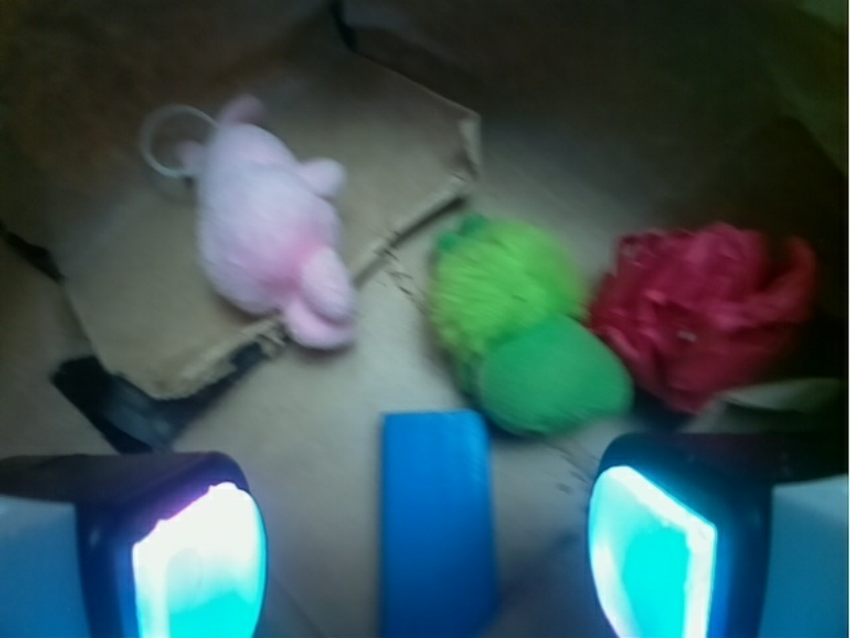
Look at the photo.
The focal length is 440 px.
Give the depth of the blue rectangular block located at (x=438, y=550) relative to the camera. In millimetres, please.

Close to 105 mm.

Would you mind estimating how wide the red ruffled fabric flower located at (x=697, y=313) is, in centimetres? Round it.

Roughly 4 cm.

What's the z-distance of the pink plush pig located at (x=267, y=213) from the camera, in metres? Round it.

0.11 m or so.

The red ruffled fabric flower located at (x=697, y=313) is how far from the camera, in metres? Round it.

Close to 0.10 m.

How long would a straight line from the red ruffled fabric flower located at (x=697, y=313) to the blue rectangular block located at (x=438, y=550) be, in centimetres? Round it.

Best guess: 8 cm.

